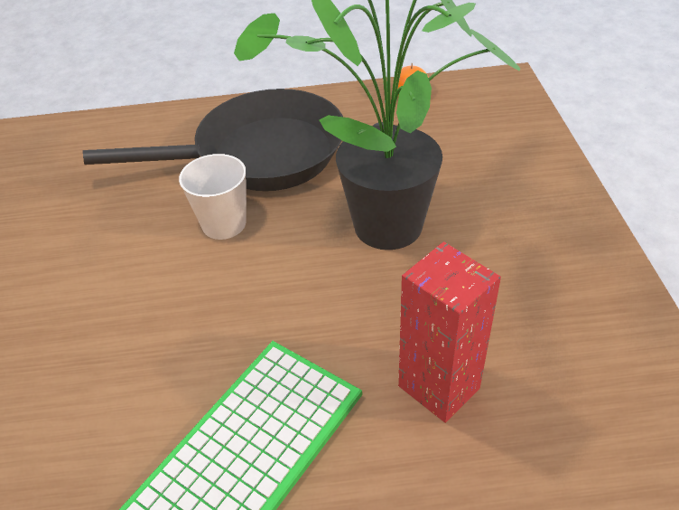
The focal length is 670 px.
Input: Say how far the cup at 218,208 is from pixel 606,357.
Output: The distance separating the cup at 218,208 and pixel 606,357 is roughly 52.3 centimetres.
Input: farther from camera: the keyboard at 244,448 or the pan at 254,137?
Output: Out of the keyboard at 244,448 and the pan at 254,137, the one further from the camera is the pan.
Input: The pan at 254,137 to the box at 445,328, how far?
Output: In the real scene, the pan at 254,137 and the box at 445,328 are separated by 60.6 centimetres, point to point.
